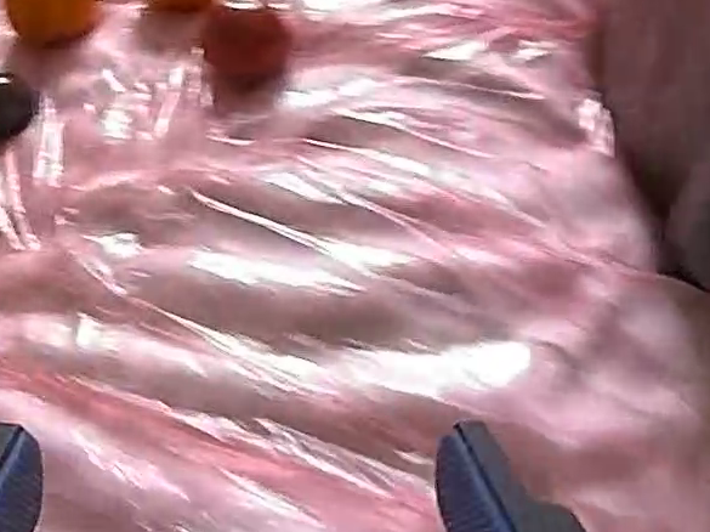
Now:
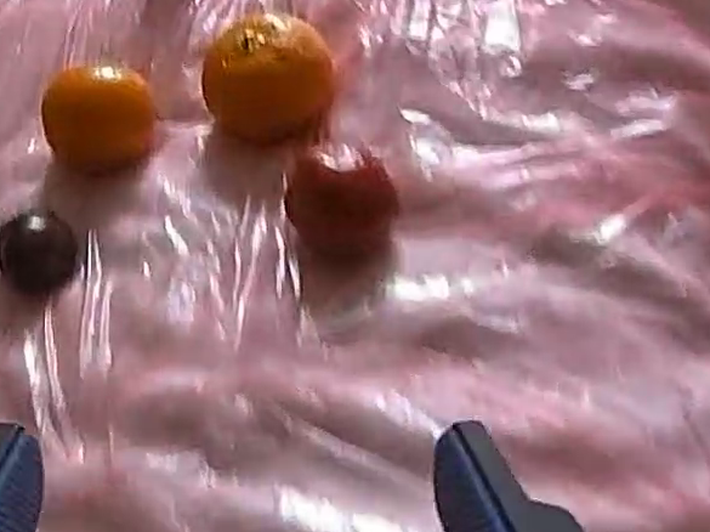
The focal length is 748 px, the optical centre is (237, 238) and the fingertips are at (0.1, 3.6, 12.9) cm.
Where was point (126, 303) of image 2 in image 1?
[73, 132]
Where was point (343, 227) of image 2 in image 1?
[246, 59]
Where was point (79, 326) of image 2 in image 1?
[35, 155]
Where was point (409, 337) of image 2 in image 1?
[299, 132]
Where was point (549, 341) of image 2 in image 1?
[415, 131]
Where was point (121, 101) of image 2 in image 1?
out of view
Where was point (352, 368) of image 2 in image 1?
[253, 158]
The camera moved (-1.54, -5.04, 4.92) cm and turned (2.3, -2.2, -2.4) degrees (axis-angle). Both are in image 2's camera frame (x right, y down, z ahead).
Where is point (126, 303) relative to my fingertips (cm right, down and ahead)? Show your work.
In image 1: (73, 132)
Lens distortion: small
Corrected for the turn = (73, 132) rotated by (-2.3, 2.2, 2.4) degrees = (107, 157)
Disparity in y = 157 - 303 = -146 px
Pixels from centre = 157 - 238 = -81 px
Depth = (focal length × move down - pixels from centre × move ahead) / disparity = (748 × (-5.04) - (-81) × 4.92) / (-146) = (-3769.92 - (-398.52)) / (-146) = -3371.4 / (-146) = 23.1 cm
Right of the camera = (x - centre x) × depth / focal length = (126 - 237) × 23.1 / 748 = -3.4 cm
Down from the camera = (y - centre y) × depth / focal length = (303 - 238) × 23.1 / 748 = 2.0 cm
From the fingertips = (right, down, depth) - fingertips = (-3.4, 2.0, 23.1) - (0.1, 3.6, 12.9) = (-3.5, -1.6, 10.2) cm
Between the fingers? no
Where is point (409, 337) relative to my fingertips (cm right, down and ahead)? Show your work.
In image 1: (299, 132)
Lens distortion: small
Corrected for the turn = (299, 132) rotated by (-2.3, 2.2, 2.4) degrees = (331, 165)
Disparity in y = 165 - 337 = -172 px
Pixels from centre = 165 - 238 = -73 px
Depth = (focal length × move down - pixels from centre × move ahead) / disparity = (748 × (-5.04) - (-73) × 4.92) / (-172) = (-3769.92 - (-359.16)) / (-172) = -3410.76 / (-172) = 19.8 cm
Right of the camera ≈ 4.7 cm
Down from the camera ≈ 2.7 cm
From the fingertips = (right, down, depth) - fingertips = (4.7, 2.7, 19.8) - (0.1, 3.6, 12.9) = (4.6, -0.9, 6.9) cm
Between the fingers? no
